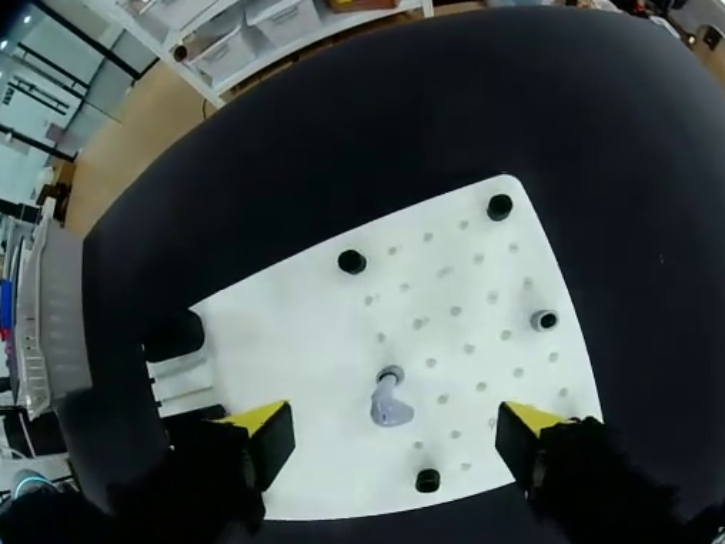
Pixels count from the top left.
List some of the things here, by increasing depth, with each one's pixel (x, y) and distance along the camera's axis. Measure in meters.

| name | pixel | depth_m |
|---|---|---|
| gray plastic hook | [387, 410] | 0.117 |
| black cylindrical knob | [427, 480] | 0.132 |
| black cylindrical knob | [500, 206] | 0.138 |
| black cylindrical knob | [351, 262] | 0.146 |
| white perforated board | [465, 290] | 0.147 |

